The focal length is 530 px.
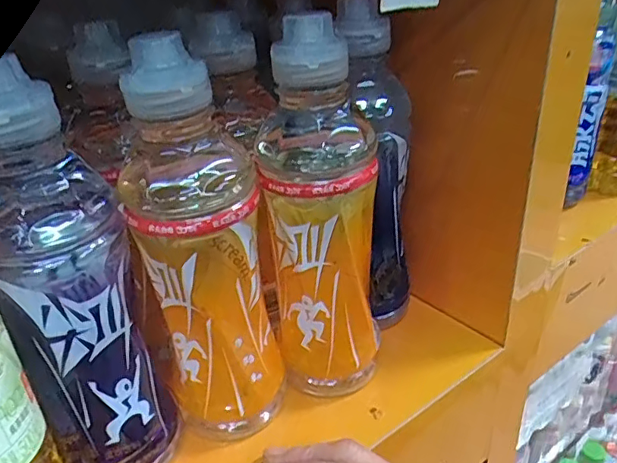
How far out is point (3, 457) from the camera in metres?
0.23

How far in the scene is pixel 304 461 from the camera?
28.9 centimetres

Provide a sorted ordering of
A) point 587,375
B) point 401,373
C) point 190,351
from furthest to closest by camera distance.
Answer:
point 587,375, point 401,373, point 190,351

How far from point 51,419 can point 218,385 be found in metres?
0.09

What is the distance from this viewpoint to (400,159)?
1.167 ft

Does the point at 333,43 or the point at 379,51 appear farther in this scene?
the point at 379,51

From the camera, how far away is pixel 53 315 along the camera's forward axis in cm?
24.1

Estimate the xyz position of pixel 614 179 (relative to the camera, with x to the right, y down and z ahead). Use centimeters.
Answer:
(29.1, -4.9, 50.8)

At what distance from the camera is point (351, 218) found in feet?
0.97

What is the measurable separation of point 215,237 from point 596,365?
598mm

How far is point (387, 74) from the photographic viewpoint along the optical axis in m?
0.34

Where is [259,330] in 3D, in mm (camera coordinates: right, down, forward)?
(-28, 58, 311)

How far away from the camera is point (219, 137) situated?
0.27 m

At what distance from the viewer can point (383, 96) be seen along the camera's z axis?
12.88 inches

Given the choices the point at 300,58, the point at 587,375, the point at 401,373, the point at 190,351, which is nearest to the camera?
the point at 300,58

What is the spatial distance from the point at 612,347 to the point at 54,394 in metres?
0.68

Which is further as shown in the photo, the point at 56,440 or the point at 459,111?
the point at 459,111

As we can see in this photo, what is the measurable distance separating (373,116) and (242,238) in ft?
0.41

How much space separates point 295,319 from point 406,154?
0.13 meters

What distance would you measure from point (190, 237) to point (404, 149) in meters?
0.17

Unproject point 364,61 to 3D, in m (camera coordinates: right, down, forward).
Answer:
(0.034, -0.104, 0.325)

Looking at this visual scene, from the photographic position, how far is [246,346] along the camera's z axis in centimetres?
30.7
